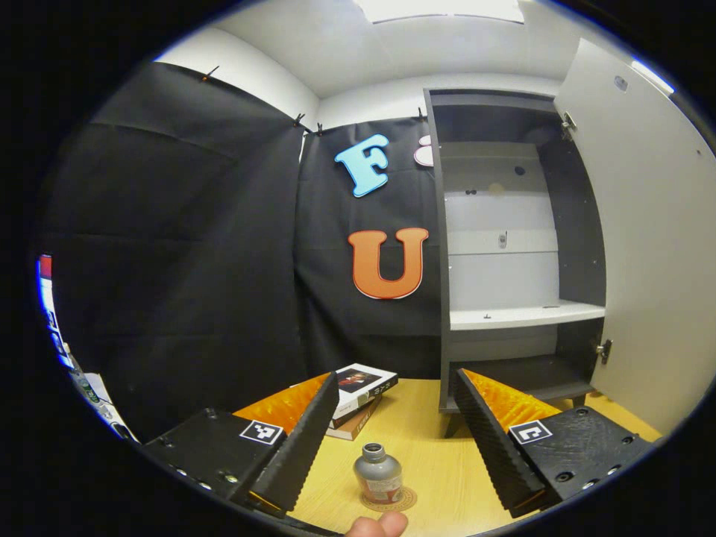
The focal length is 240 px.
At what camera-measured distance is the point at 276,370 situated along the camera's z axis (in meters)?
0.809

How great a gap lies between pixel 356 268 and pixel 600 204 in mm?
785

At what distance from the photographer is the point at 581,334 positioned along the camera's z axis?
34.4 centimetres

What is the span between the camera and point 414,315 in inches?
30.51

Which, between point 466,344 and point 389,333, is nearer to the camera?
point 466,344

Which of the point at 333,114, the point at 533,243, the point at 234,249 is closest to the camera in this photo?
the point at 533,243

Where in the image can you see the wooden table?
(427,455)

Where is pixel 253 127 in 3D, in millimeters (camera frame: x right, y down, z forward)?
(-500, -692, 817)

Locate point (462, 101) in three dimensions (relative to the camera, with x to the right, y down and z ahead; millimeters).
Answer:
(219, -456, 393)

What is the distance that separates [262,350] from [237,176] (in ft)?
2.456

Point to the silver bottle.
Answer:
(377, 473)

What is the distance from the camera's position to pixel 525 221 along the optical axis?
0.547 meters

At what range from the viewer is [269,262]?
86.8 centimetres

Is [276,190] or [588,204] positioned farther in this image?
[276,190]

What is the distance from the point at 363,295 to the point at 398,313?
146 millimetres

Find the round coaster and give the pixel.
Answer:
(401,505)

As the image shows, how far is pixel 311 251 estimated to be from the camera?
0.927 metres

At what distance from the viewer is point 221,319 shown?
73.0 centimetres

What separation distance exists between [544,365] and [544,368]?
0.056 feet

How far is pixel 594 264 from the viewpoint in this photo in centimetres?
32.1
